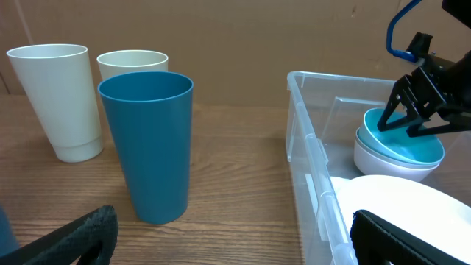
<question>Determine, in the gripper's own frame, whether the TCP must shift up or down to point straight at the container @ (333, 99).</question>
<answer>down</answer>
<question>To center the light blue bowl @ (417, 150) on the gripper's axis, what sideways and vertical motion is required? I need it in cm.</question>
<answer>right 29 and down 12</answer>
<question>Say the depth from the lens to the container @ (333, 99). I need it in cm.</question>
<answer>43</answer>
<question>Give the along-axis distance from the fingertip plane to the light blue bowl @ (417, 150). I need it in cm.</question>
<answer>26</answer>
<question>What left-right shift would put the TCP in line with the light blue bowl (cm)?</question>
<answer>right 29</answer>
